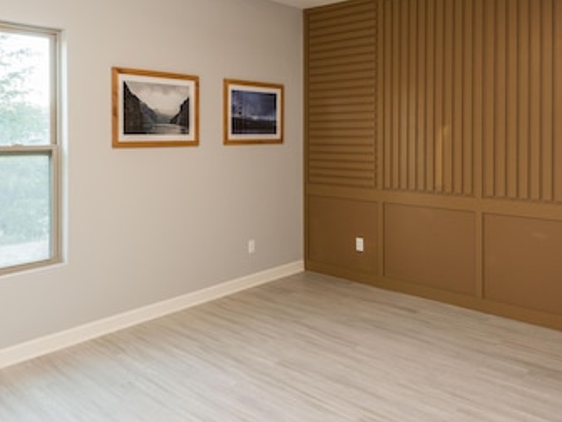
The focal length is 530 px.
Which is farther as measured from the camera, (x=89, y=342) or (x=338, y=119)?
(x=338, y=119)

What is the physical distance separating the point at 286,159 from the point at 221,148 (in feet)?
2.94

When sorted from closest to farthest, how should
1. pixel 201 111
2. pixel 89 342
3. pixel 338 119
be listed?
pixel 89 342
pixel 201 111
pixel 338 119

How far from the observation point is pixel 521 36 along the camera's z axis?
397 cm

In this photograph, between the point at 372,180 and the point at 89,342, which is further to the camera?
the point at 372,180

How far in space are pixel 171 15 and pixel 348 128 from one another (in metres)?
1.96

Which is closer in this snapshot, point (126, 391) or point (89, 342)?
point (126, 391)

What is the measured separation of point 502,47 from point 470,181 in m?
1.06

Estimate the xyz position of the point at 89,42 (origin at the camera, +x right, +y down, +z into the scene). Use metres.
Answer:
(-1.32, -1.16, 3.57)

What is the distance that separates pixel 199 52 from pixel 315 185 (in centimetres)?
183

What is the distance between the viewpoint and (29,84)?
3390 millimetres

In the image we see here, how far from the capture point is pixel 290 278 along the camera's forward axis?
5.29m

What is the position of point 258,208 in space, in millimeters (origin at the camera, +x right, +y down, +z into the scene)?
(-217, -30, 5018)

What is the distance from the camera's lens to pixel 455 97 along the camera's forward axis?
14.4ft

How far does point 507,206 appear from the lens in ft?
13.6

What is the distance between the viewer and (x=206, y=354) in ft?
11.4

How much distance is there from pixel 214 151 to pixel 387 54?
5.85 ft

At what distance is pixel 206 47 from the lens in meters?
4.37

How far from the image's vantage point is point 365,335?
150 inches

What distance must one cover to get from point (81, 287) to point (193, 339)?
0.86 m

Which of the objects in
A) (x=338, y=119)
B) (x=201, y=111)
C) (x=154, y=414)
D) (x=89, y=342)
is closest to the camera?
(x=154, y=414)

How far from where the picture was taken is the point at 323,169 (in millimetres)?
5343

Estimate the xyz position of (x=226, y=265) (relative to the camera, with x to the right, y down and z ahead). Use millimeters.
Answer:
(-489, 480, 4750)
